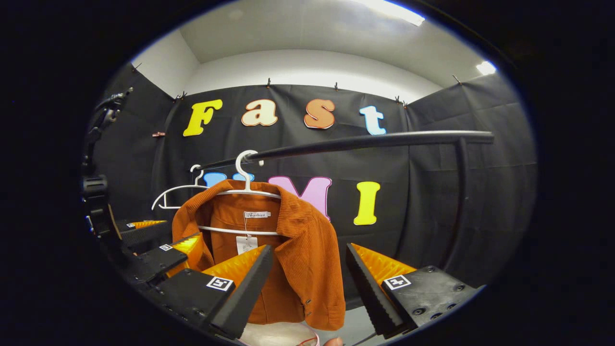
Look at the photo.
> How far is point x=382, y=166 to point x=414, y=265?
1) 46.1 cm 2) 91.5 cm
2) 91.5 cm
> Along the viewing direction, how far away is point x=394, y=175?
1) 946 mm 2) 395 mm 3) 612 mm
1) 946 mm
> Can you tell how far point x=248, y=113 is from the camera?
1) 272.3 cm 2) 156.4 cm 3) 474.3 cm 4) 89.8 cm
4) 89.8 cm
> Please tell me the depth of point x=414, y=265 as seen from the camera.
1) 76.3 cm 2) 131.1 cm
1) 76.3 cm
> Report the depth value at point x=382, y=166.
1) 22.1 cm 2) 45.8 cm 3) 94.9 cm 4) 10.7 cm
3) 94.9 cm
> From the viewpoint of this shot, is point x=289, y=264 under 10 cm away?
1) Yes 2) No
2) No
